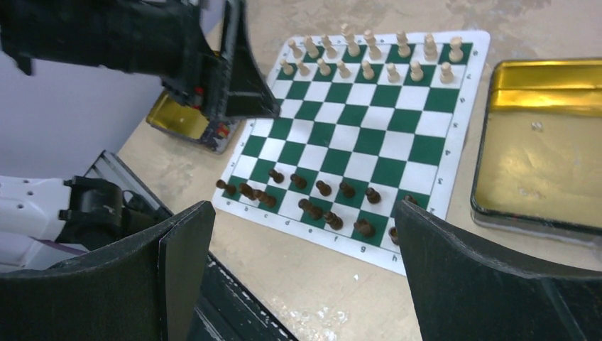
how far is the board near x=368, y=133 off the gripper centerline, left or right?
right 8.6 cm
how far do I still have to push forward to be even with the gold tin near x=536, y=195
~9.4 cm
Tell me the distance from the viewpoint to the board.
~41.8 cm
Is the gold tin near x=536, y=195 to the gripper's left or to its right?
right
